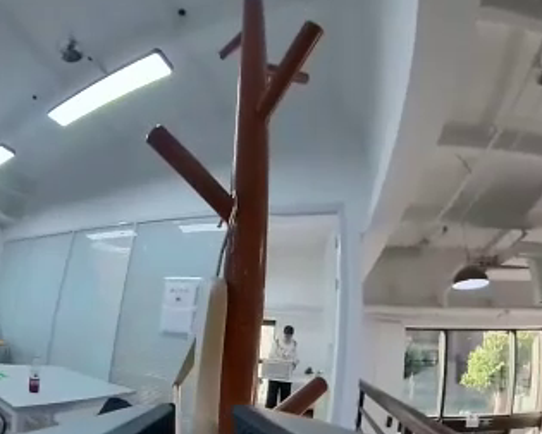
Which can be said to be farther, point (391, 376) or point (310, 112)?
point (391, 376)

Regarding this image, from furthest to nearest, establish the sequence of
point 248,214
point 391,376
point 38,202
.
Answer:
point 391,376 → point 38,202 → point 248,214

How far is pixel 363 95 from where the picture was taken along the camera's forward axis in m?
2.27

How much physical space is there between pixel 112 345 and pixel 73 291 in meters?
0.97

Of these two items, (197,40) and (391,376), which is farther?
(391,376)

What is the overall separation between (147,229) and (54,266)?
1617mm

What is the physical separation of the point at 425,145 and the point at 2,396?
250.5 cm

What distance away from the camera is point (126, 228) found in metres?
2.65

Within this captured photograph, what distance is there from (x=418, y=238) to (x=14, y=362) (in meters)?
6.84

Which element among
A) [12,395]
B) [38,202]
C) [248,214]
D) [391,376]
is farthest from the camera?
[391,376]

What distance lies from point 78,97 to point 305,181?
2.04m

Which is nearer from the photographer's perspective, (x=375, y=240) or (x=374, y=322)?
(x=375, y=240)

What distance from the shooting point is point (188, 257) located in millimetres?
2361

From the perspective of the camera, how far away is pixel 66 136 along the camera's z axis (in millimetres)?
2892

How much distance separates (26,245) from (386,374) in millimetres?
6709

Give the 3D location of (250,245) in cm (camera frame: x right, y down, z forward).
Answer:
(-1.5, 2.1, 19.8)

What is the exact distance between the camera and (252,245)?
0.20m

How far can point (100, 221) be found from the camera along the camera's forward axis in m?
2.79

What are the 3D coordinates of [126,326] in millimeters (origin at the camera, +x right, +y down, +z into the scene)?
(-1396, 1046, 2116)

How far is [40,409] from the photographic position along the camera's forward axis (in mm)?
755

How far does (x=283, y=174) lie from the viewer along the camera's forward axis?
255.2cm

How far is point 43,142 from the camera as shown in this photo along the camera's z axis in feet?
9.45

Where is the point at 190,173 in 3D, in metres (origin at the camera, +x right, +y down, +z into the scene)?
(-0.059, -0.035, 0.194)
